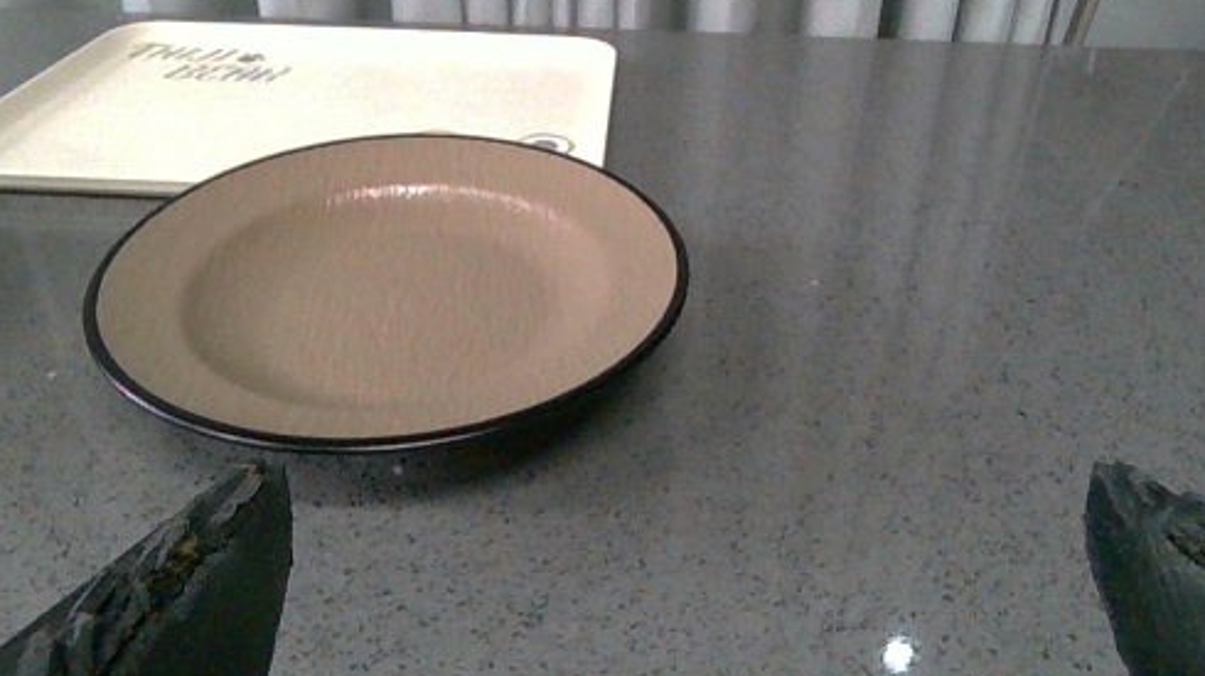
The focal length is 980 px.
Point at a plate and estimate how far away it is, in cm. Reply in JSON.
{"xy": [387, 293], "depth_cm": 39.8}
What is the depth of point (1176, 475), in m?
0.345
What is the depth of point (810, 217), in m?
0.512
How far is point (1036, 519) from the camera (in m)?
0.325
